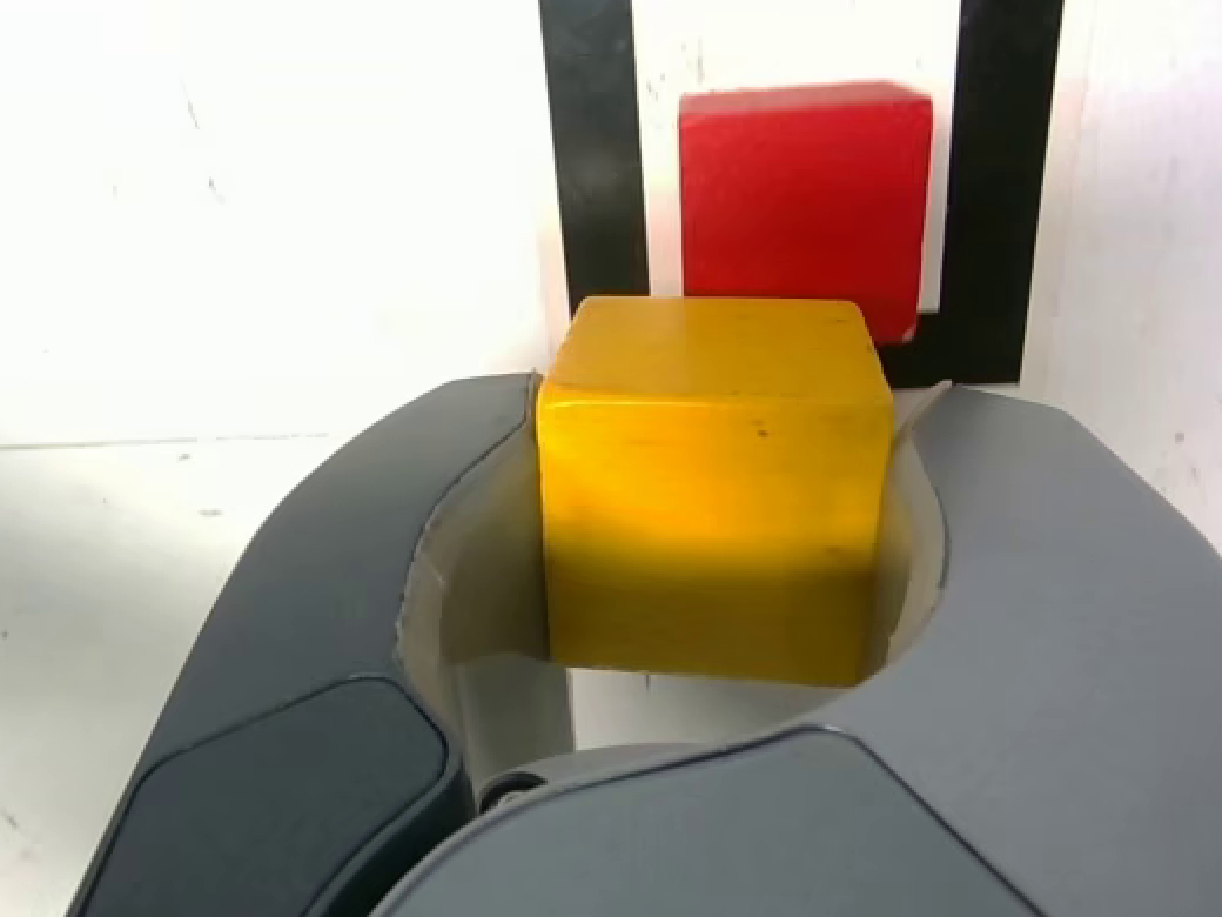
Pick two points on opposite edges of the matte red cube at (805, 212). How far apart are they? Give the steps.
Actual size ≈ 3.8 cm
Edges: (682, 212), (924, 212)
Apparent size = 924 - 682 = 242 px
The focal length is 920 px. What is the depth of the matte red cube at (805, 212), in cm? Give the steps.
Distance from the camera = focal length × actual size / apparent size = 920 × 3.8 / 242 = 14.4 cm
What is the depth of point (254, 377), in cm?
22.4
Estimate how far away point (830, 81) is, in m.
0.18
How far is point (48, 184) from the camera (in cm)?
20.9
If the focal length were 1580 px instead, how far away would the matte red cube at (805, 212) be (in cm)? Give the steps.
Distance from the camera = focal length × actual size / apparent size = 1580 × 3.8 / 242 = 24.8 cm
